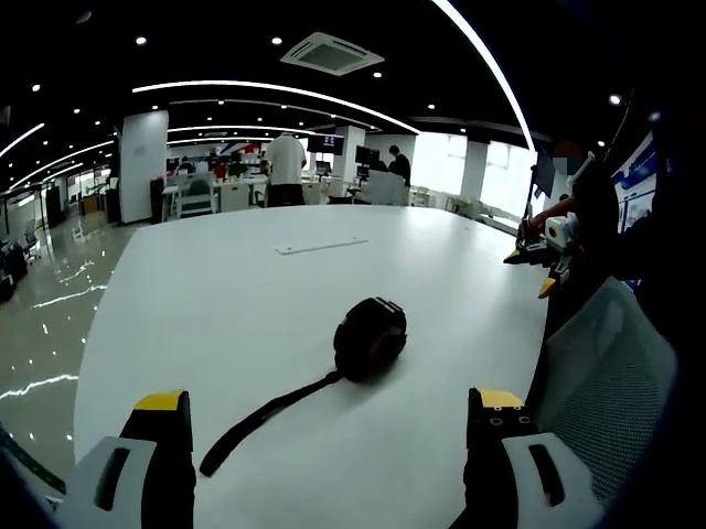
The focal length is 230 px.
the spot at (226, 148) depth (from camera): 549 centimetres
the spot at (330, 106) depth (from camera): 463 centimetres
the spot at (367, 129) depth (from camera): 635 centimetres
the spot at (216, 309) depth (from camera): 34 centimetres
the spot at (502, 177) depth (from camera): 435 centimetres
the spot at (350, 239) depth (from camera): 74 centimetres
